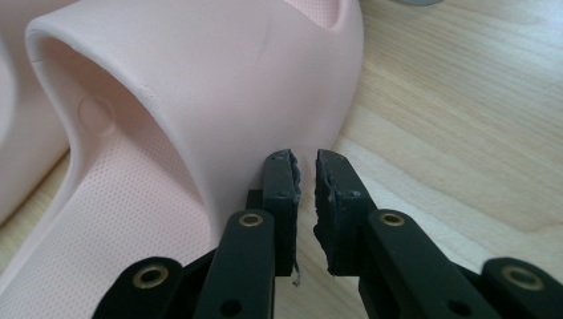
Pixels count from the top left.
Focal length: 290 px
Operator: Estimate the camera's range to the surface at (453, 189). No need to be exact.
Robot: ~13cm.
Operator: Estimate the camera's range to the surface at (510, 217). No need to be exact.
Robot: ~12cm.
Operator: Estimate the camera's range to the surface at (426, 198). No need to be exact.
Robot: ~13cm.
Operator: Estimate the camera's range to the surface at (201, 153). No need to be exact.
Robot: ~8cm.
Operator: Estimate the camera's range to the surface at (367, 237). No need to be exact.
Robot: ~7cm.
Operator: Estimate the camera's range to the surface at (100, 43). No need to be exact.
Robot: ~7cm.
